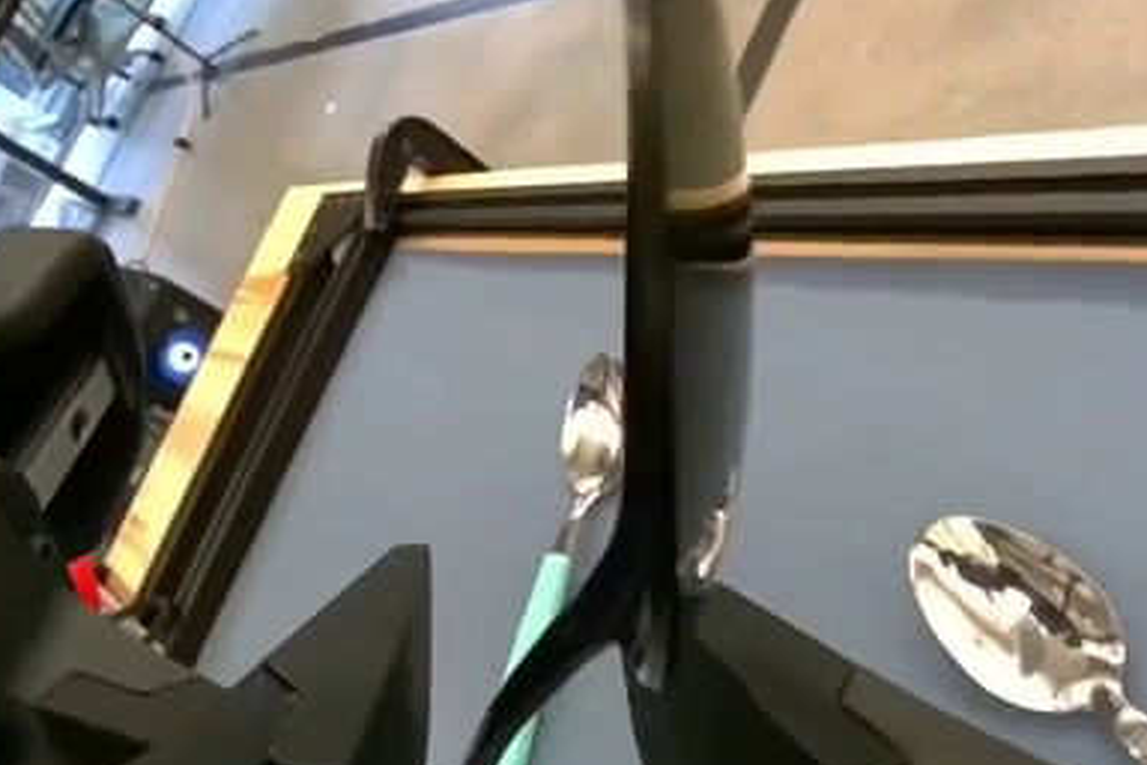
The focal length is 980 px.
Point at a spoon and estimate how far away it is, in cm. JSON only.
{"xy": [1020, 614], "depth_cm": 25.3}
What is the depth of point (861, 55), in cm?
133.7
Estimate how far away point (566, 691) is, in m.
0.365
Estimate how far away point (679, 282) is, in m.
0.069
